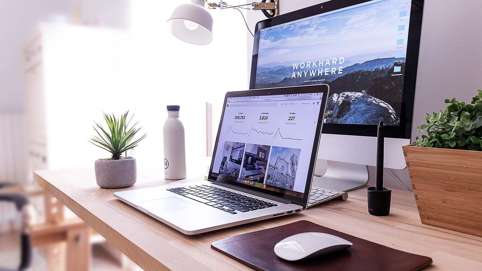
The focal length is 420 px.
the laptop seen at 267,152 end-to-end length = 0.427 m.
real length of the white computer mouse seen at 309,246 = 0.109 m.
the white water bottle seen at 174,145 real width = 0.054 m.
